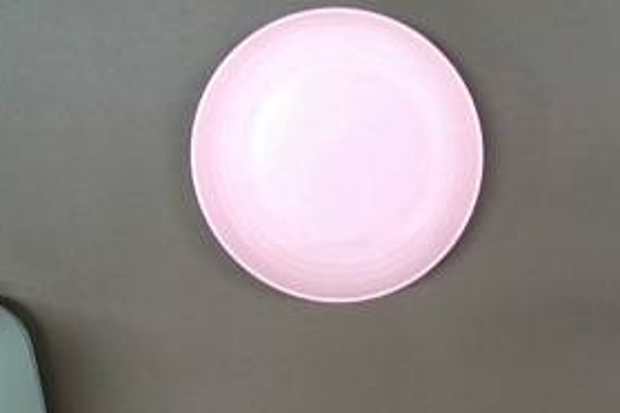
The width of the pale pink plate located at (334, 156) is 20.0 centimetres.
